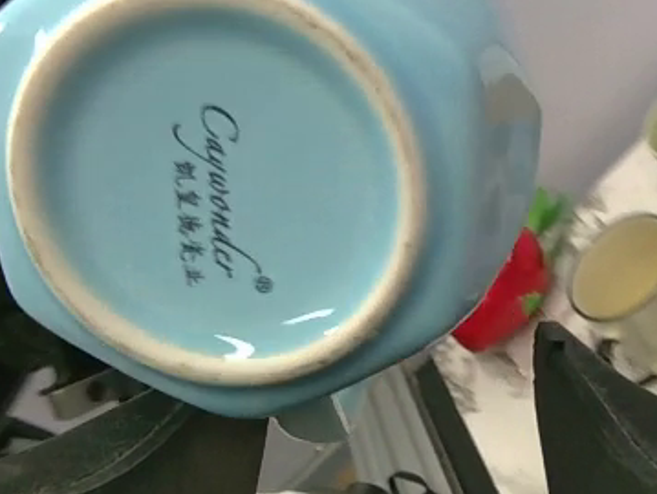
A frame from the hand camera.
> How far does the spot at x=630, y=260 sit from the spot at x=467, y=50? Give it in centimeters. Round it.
45 cm
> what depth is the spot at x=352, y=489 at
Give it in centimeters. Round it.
49 cm
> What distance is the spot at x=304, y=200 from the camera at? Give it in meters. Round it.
0.08 m
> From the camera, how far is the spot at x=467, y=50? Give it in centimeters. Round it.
8 cm
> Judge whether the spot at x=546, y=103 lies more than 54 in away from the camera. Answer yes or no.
no
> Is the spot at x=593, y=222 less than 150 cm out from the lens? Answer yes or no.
yes
